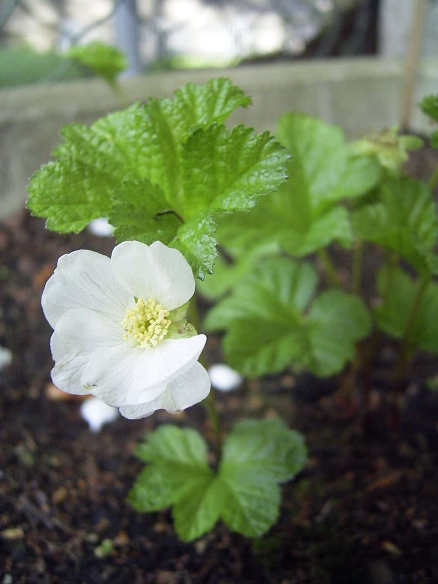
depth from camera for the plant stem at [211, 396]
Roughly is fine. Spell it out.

seventeen centimetres

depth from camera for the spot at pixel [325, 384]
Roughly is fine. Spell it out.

twenty-three centimetres

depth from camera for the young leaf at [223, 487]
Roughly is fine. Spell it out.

seventeen centimetres

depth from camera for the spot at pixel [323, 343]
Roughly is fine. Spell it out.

nineteen centimetres

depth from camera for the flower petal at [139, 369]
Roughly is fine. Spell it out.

thirteen centimetres

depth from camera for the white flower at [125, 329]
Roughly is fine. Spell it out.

fourteen centimetres

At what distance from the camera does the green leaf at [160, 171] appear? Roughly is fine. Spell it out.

fifteen centimetres

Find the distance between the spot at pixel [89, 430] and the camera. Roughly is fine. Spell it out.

twenty-two centimetres

